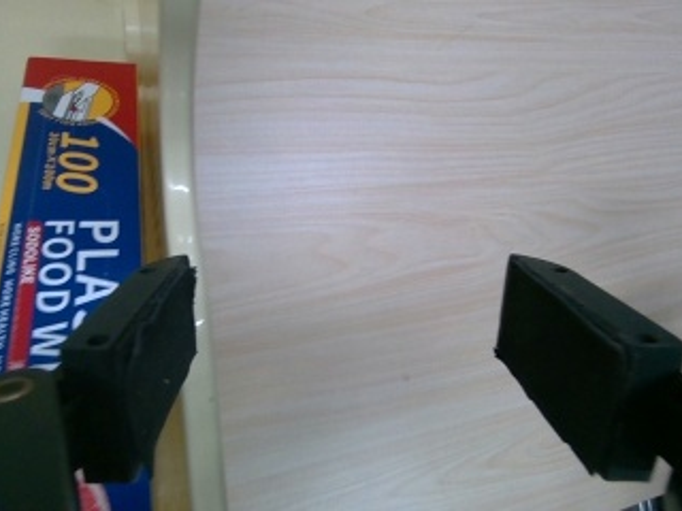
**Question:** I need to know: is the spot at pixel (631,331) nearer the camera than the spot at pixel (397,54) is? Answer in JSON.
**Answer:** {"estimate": true}

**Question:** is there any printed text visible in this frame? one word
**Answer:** Yes

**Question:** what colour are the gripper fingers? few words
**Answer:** Black

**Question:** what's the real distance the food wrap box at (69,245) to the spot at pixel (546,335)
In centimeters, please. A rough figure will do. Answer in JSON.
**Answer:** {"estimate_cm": 16}

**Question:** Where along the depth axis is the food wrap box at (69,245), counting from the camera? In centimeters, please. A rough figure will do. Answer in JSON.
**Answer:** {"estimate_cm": 16}

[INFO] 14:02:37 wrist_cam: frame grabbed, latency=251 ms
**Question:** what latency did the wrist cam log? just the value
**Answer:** 251 ms

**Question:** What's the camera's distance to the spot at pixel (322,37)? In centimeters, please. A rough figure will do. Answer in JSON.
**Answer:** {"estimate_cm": 32}

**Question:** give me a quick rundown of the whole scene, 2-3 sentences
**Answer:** A light wood-grain surface fills most of the view, with a black gripper finger on each side. At the left, a blue and red box of plastic food wrap sits beside the raised rim of a cream-coloured tray. The surface between the fingers is empty.

